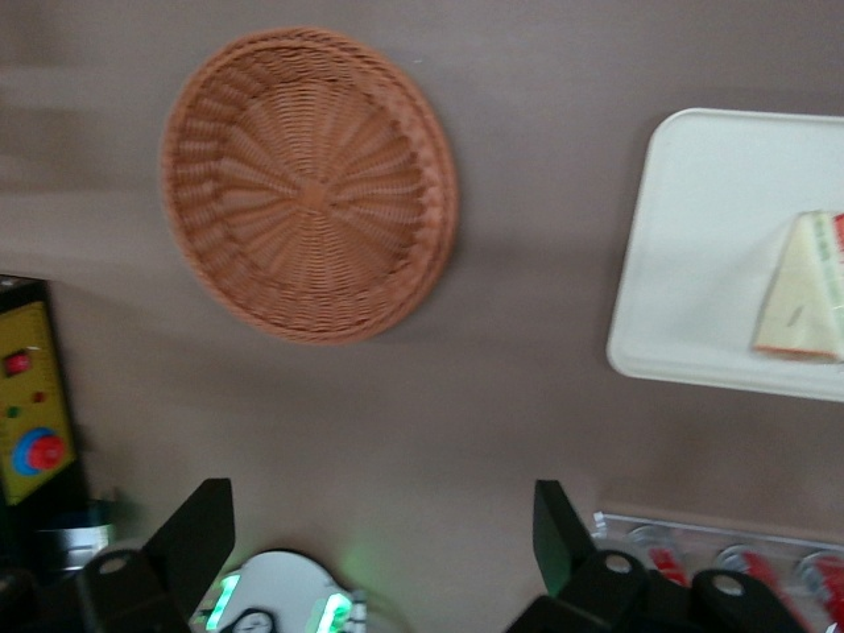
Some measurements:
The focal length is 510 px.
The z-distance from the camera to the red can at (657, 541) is 24.0 inches.
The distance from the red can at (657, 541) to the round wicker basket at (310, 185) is 22.5 inches.
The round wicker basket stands 2.4 inches high.
